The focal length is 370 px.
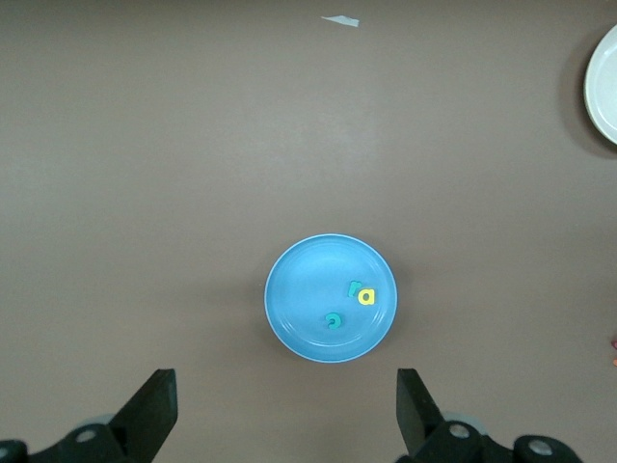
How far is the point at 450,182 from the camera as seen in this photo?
0.561 m

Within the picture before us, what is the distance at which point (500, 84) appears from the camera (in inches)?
21.44

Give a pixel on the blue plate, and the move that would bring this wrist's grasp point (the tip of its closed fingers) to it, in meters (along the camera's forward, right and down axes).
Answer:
(304, 280), offset (0.413, -0.001, 0.006)

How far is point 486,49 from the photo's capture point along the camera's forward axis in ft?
1.771

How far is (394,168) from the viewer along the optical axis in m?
0.560

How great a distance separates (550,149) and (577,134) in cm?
4.4

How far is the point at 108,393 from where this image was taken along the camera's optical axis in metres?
0.606

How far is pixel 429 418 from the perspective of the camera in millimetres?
114

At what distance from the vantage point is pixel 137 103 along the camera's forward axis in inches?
21.96

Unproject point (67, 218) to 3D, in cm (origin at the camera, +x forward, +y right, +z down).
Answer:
(57.8, -38.1, -2.7)

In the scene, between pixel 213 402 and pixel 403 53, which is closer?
pixel 403 53

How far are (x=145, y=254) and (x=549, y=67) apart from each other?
0.669 meters

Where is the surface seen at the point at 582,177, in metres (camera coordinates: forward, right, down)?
(0.556, 0.407, -0.088)

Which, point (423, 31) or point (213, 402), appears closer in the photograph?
point (423, 31)

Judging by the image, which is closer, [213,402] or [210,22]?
[210,22]

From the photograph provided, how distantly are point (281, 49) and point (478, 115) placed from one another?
0.306 m

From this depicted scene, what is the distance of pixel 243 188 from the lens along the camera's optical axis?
1.862 ft

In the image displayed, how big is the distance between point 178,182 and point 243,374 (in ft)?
1.047
